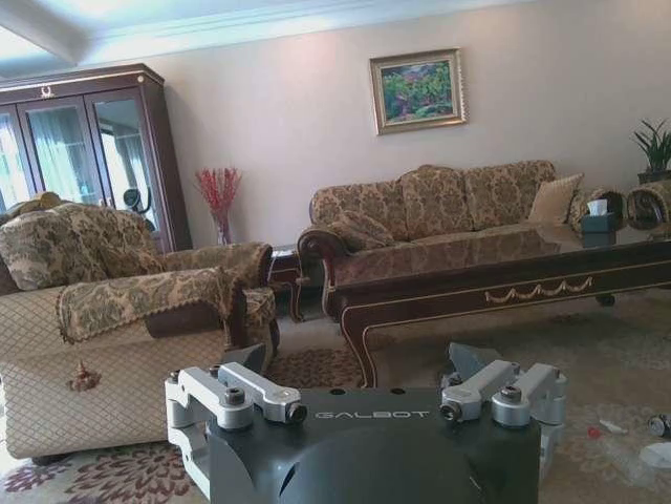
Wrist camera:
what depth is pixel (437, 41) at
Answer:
It's 349.4 centimetres away.
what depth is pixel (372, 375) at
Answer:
It's 173.8 centimetres away.
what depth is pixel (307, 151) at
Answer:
It's 360.0 centimetres away.
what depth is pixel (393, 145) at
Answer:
It's 360.7 centimetres away.
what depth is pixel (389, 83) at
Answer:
It's 352.2 centimetres away.
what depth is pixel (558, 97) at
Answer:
It's 356.9 centimetres away.
